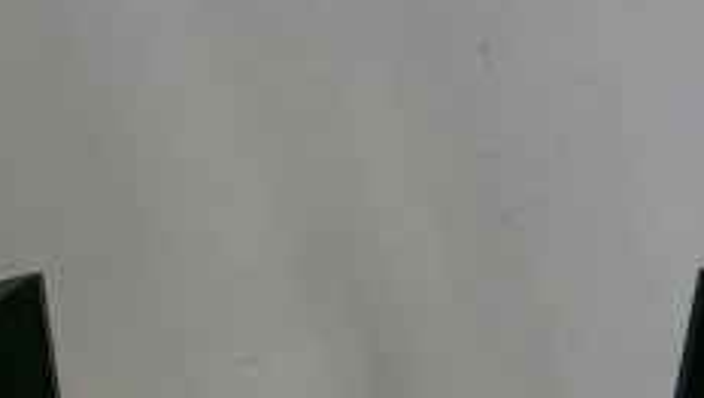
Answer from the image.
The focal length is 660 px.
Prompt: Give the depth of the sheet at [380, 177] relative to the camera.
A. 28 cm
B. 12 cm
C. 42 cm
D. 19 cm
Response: A

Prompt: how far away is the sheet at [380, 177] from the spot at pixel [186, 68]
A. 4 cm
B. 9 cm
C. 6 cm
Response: B

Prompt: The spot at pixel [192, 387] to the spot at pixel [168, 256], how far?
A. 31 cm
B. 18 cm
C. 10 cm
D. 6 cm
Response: D

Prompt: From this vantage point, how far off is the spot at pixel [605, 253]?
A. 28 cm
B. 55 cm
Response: A

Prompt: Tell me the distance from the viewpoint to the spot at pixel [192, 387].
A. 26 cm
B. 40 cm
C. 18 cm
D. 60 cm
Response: A

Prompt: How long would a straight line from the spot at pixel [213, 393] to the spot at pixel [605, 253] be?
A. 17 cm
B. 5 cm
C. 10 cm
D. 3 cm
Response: A

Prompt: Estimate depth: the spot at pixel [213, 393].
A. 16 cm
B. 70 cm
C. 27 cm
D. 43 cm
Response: C

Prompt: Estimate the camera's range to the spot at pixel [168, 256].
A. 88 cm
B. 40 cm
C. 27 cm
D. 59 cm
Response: C

